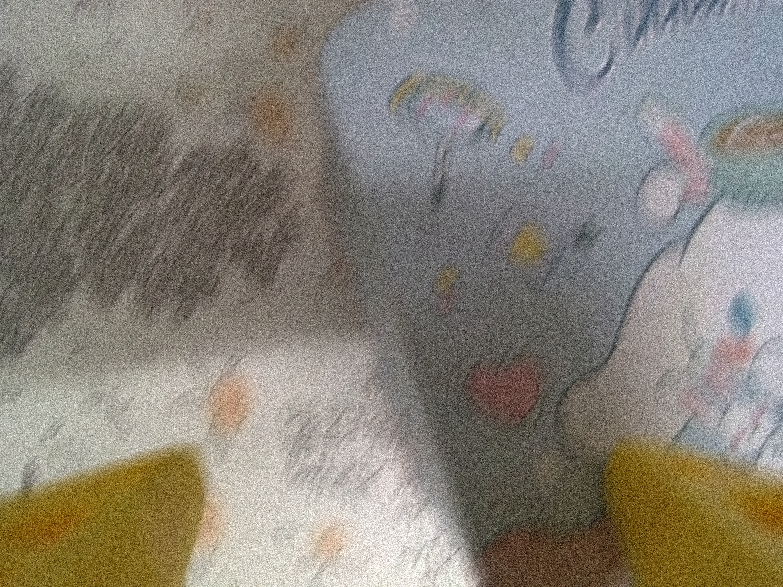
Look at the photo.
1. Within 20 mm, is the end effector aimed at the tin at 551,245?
no
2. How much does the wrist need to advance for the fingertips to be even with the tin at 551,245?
20 mm
